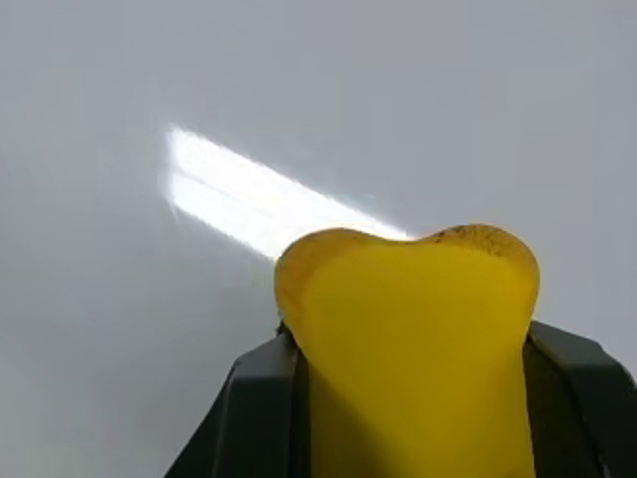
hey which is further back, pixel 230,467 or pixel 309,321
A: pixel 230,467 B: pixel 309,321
B
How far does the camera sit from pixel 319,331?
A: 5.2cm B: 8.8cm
B
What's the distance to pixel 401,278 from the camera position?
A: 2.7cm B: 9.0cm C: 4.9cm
B
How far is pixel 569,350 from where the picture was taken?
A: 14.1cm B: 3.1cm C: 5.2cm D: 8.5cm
D
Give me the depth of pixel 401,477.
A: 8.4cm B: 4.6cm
A
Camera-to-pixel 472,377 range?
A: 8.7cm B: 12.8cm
A
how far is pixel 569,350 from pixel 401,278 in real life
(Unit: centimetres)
2.1cm.
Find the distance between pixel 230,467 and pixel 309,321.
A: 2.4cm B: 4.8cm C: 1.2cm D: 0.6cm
A
